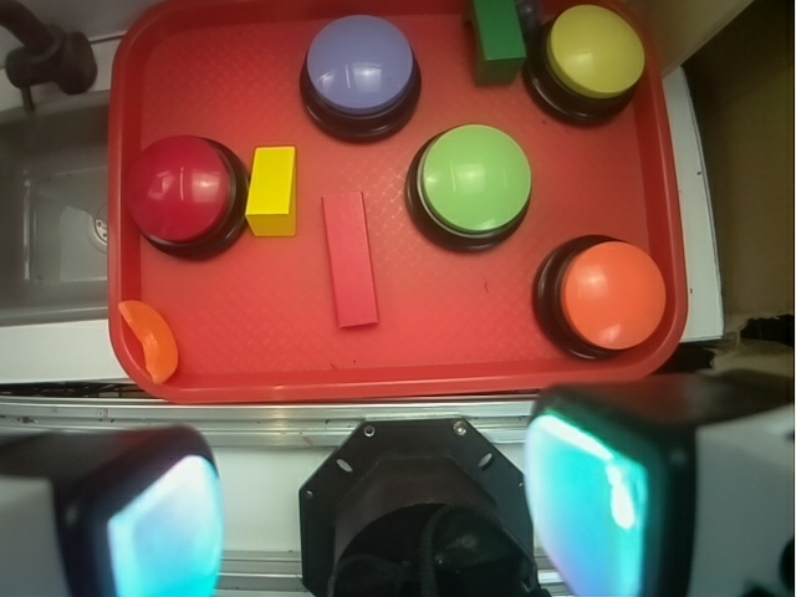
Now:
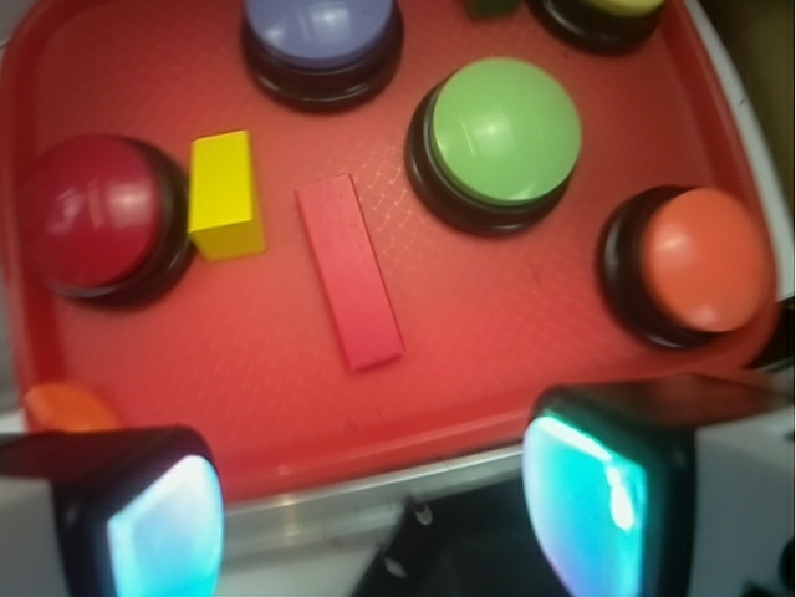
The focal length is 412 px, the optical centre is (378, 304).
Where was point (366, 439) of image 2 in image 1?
[341, 378]
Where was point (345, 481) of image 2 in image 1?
[321, 405]
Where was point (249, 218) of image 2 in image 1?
[287, 212]
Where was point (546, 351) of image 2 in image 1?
[483, 341]
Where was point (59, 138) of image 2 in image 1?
[158, 128]
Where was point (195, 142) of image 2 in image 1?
[257, 149]
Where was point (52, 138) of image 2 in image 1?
[154, 127]
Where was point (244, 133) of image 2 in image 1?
[293, 149]
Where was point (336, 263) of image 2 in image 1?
[341, 252]
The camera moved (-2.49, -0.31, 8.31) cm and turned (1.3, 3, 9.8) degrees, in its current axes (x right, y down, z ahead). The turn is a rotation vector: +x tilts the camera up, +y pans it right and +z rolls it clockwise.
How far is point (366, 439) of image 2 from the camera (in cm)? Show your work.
Same point in image 1: (341, 378)
Lens distortion: small
Corrected for the turn = (341, 378) rotated by (-1.3, -3, -9.8) degrees = (333, 395)
Shift in y = 395 - 439 = -44 px
Pixels from centre = 395 - 304 = 91 px
Depth = (focal length * move down - pixels from centre * move ahead) / shift = (412 * (-0.31) - 91 * 8.31) / (-44) = (-127.72 - 756.21) / (-44) = -883.93 / (-44) = 20.1 cm
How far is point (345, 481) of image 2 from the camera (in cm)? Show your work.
Same point in image 1: (321, 405)
Lens distortion: small
Corrected for the turn = (321, 405) rotated by (-1.3, -3, -9.8) degrees = (318, 426)
Shift in y = 426 - 481 = -55 px
Pixels from centre = 426 - 304 = 122 px
Depth = (focal length * move down - pixels from centre * move ahead) / shift = (412 * (-0.31) - 122 * 8.31) / (-55) = (-127.72 - 1013.82) / (-55) = -1141.54 / (-55) = 20.8 cm
